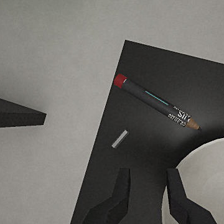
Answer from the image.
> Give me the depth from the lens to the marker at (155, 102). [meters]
About 0.245 meters
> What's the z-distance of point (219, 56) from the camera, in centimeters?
About 105.8 centimeters
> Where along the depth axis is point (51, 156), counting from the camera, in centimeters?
About 140.4 centimeters
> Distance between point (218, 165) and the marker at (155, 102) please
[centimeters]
About 12.4 centimeters
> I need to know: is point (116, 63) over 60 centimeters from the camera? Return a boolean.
True
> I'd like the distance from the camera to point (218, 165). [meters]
About 0.228 meters
